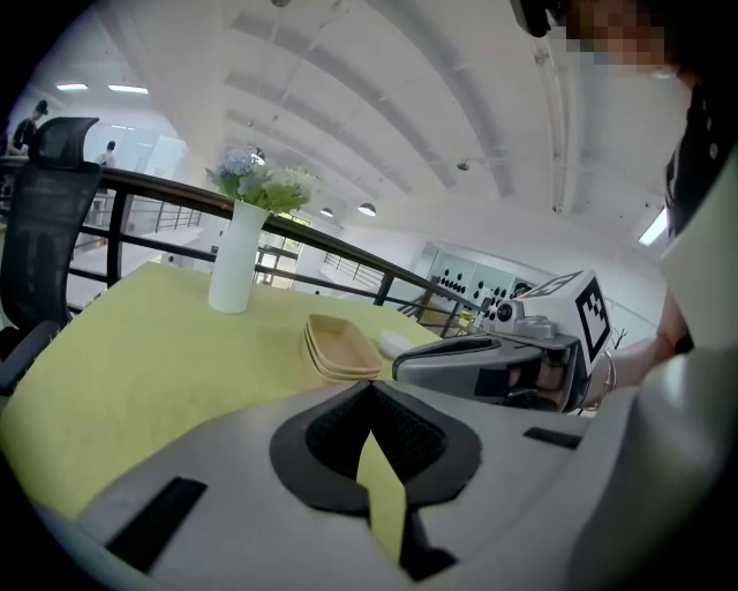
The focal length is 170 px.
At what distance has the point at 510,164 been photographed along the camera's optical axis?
219.1 cm

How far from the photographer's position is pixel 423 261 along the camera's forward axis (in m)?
5.768

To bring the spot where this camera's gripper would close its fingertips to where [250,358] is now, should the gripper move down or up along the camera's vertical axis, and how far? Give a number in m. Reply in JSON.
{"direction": "down", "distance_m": 0.052}

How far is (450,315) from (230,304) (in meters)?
2.300

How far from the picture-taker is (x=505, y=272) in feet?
14.775

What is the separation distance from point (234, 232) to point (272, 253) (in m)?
5.841

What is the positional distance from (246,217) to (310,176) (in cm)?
15.9

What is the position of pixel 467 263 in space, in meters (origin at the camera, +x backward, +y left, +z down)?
(-5.295, -3.239, -1.014)

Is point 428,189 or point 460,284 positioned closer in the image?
point 428,189

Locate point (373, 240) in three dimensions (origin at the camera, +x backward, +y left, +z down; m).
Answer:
(-5.735, -0.107, -1.815)

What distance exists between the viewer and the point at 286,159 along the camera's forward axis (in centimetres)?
403.3

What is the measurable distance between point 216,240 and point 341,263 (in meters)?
4.227

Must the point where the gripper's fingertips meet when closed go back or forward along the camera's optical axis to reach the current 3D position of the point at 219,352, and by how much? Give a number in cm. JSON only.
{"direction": "forward", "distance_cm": 10.7}

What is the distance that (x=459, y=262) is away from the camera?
18.013 feet

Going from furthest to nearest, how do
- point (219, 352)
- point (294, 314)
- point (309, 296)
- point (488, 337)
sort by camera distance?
1. point (309, 296)
2. point (294, 314)
3. point (219, 352)
4. point (488, 337)

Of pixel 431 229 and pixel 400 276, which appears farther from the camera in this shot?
pixel 431 229

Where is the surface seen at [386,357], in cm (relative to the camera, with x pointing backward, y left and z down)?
(-43.9, -4.4, 16.5)

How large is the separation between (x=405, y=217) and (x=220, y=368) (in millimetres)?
5503

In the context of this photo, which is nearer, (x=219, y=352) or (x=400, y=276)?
(x=219, y=352)

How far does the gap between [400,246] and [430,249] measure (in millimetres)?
1232

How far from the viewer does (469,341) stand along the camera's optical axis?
0.148m

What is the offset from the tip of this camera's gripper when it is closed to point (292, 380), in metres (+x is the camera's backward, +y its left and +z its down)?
(-0.133, 0.129, 0.081)

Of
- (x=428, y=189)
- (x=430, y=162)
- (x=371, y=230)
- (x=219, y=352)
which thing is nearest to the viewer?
(x=219, y=352)

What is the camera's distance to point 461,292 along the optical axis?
5.437 meters

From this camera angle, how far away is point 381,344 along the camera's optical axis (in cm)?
46.0

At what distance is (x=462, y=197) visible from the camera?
387.2cm

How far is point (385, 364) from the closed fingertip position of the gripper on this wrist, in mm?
320
